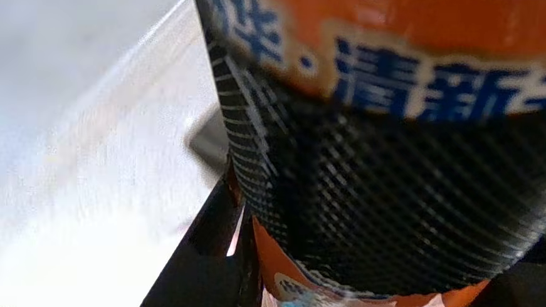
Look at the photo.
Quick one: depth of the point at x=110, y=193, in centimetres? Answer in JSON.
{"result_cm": 52.0}
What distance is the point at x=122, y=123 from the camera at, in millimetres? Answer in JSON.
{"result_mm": 544}
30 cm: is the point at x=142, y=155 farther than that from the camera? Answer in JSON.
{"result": true}
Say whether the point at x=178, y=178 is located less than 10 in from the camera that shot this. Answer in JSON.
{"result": false}
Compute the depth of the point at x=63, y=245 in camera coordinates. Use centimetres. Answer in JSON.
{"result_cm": 51.7}
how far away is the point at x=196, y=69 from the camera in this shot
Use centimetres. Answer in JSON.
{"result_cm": 53.9}
